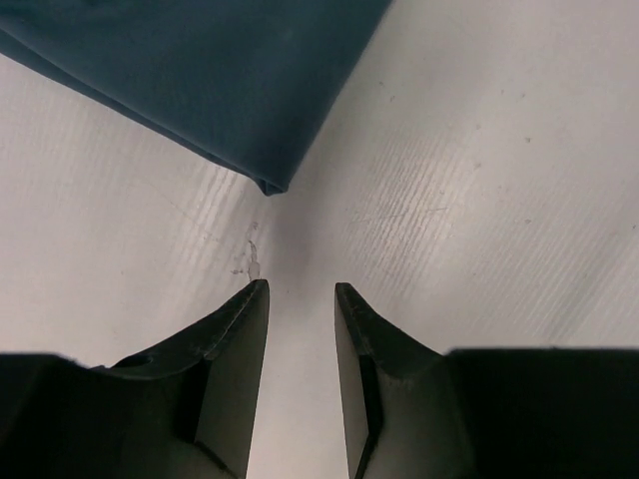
Q1. What lateral offset do the fingertips have to make up to be aligned with the teal t-shirt at pixel x=200, y=70, in inches?
A1. left by 1.6 inches

Q2. How far is the teal t-shirt at pixel x=200, y=70 beyond where the jaws currently end, along the gripper axis, in inches?
A2. 2.9 inches

